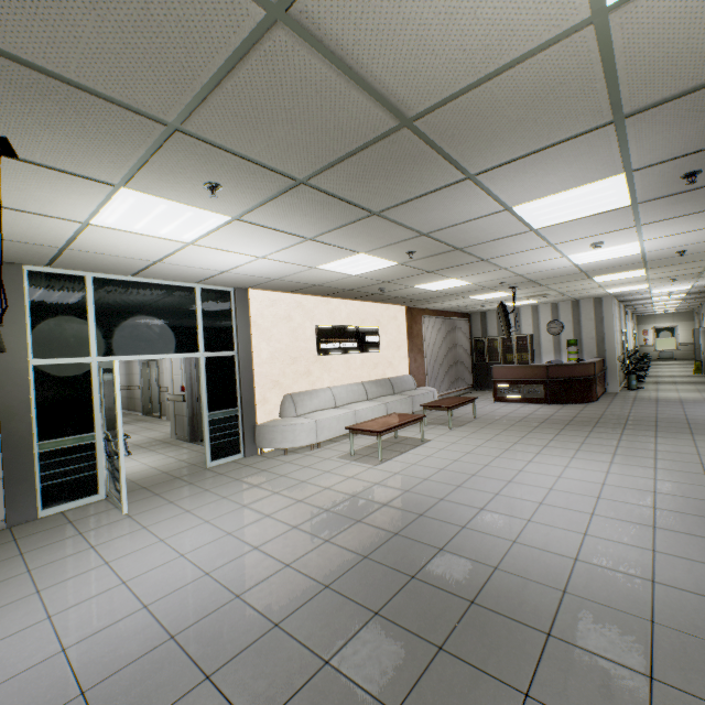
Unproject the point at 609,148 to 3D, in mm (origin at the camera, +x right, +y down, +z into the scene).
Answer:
(1938, -1540, 2656)

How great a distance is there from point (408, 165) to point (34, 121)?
2.35 meters

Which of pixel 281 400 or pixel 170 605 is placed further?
pixel 281 400

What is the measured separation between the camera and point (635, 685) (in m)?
1.88

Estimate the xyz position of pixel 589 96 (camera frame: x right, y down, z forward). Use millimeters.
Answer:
(1397, -1507, 2074)

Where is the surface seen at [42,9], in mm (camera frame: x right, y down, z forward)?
(-1216, -1345, 1382)

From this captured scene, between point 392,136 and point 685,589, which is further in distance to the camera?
point 685,589

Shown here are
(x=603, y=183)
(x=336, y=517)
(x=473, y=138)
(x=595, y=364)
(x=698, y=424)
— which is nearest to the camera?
(x=473, y=138)

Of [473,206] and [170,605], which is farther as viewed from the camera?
[473,206]

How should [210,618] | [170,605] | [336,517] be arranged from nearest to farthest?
[210,618] < [170,605] < [336,517]

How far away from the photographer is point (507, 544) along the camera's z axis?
3.29 meters

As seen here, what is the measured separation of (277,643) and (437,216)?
3.96 metres

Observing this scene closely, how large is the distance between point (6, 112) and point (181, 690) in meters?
3.36

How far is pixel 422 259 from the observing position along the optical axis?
559 centimetres

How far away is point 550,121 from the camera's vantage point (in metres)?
2.29

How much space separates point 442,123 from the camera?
7.36ft

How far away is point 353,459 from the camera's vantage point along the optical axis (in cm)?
621

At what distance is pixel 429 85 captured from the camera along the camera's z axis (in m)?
1.91

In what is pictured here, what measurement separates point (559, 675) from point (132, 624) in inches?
111

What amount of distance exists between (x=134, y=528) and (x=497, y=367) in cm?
1028

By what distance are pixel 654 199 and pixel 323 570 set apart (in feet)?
16.3

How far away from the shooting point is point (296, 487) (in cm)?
507

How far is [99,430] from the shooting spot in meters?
5.11
